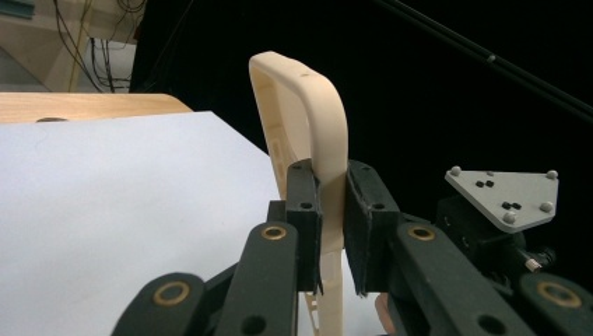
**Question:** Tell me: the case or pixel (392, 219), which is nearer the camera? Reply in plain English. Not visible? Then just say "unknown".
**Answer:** The closer one is pixel (392, 219).

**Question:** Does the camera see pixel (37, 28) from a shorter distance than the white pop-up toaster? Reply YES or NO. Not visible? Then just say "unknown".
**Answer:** unknown

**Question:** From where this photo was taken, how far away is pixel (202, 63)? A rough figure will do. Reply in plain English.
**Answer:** Maybe 143 centimeters.

